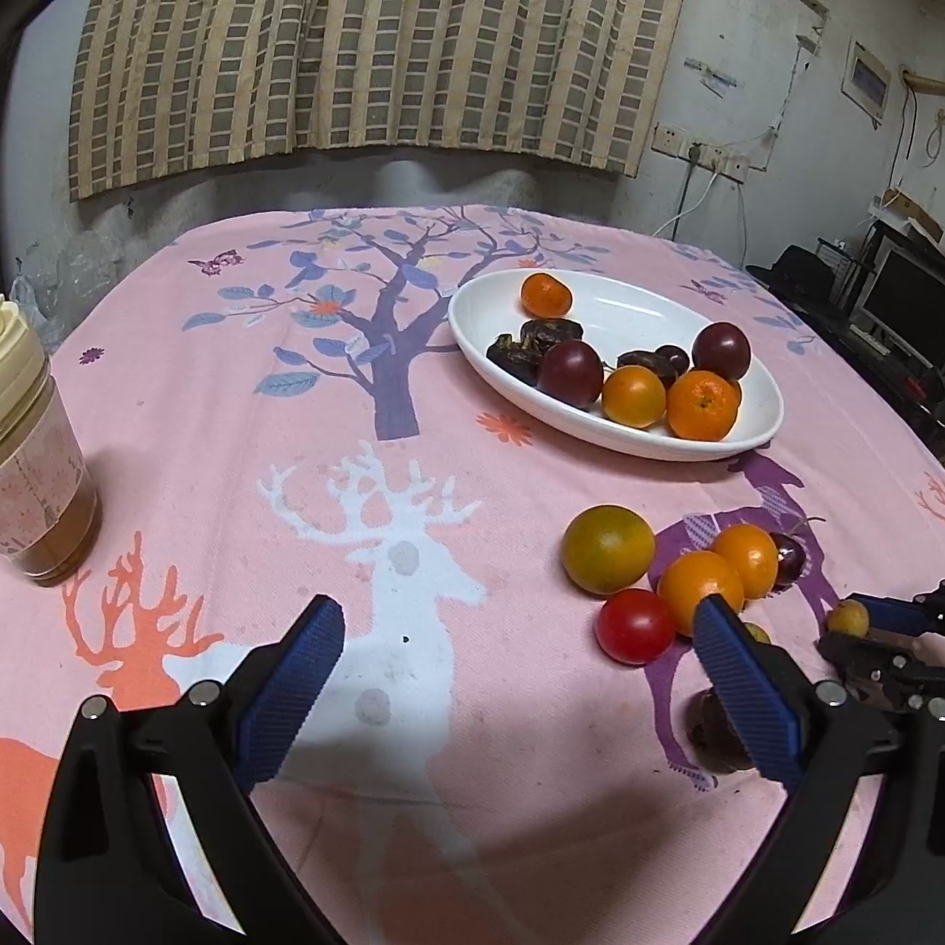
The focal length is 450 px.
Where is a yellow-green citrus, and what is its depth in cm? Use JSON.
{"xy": [608, 549], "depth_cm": 17.3}
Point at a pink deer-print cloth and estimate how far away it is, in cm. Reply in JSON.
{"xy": [393, 451], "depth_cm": 22.7}
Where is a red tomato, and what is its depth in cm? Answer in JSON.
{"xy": [634, 626], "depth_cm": 15.7}
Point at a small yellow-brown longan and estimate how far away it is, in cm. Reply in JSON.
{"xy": [849, 618], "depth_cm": 17.6}
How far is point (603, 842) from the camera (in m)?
0.113
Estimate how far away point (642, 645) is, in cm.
15.6
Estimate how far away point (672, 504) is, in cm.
23.1
